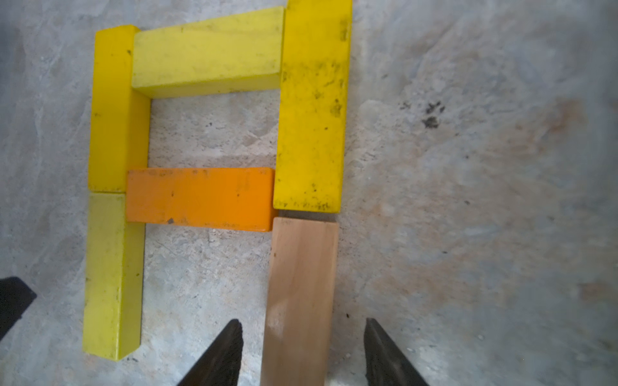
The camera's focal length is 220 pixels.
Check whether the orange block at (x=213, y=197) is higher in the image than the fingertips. yes
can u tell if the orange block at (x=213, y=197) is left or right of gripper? left
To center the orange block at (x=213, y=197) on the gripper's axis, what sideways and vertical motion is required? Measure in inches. left by 1.7, up by 1.7
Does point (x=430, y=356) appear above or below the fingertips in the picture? below
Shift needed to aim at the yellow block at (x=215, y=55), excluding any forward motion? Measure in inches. left by 1.7, up by 4.0
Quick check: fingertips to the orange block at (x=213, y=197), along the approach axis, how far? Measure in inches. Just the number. 1.4
